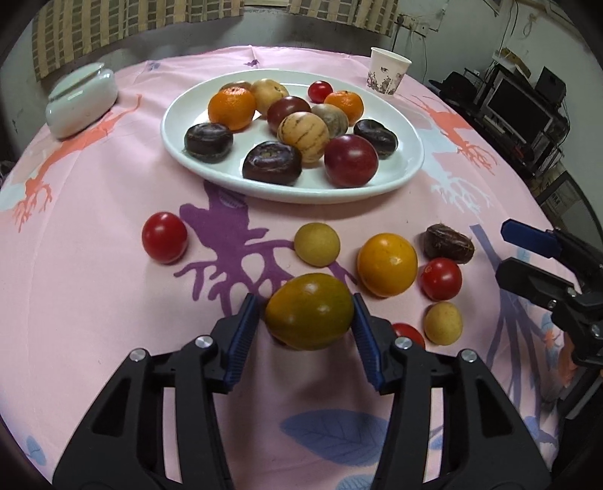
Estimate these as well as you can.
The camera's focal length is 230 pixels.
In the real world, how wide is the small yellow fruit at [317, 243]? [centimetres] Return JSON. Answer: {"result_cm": 2.7}
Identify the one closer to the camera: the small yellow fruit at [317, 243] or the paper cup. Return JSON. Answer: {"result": "small yellow fruit"}
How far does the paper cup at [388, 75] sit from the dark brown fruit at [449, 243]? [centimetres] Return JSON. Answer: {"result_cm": 31.2}
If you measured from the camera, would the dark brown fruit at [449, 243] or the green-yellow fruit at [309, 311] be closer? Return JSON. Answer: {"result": "green-yellow fruit"}
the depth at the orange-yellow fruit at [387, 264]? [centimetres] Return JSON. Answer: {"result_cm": 11.8}
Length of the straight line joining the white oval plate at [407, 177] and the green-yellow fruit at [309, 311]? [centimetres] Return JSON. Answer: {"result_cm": 11.7}
